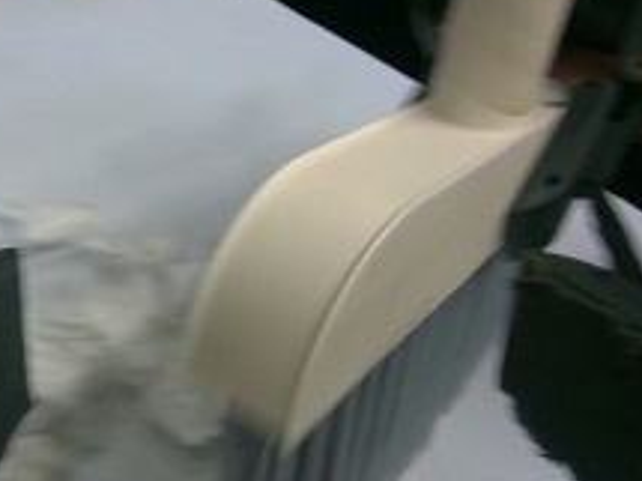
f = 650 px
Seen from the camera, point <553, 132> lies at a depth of 16.0 cm.
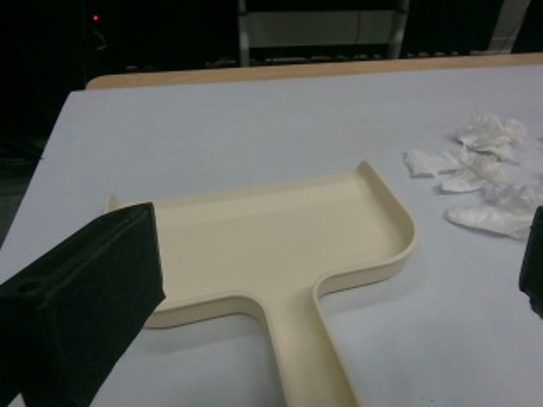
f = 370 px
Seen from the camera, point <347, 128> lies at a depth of 33.7 cm.
